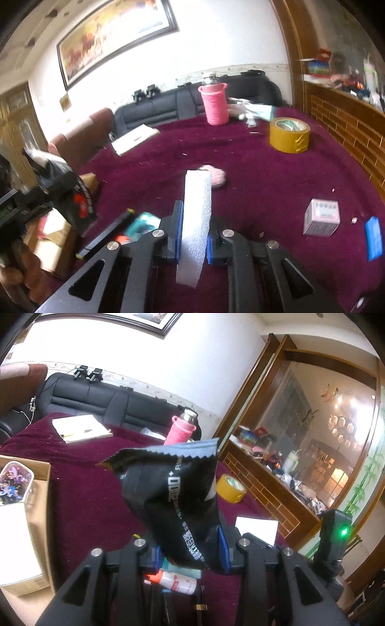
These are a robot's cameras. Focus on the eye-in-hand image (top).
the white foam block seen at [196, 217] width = 15 millimetres
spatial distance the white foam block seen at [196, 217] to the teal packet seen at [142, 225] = 165 millimetres
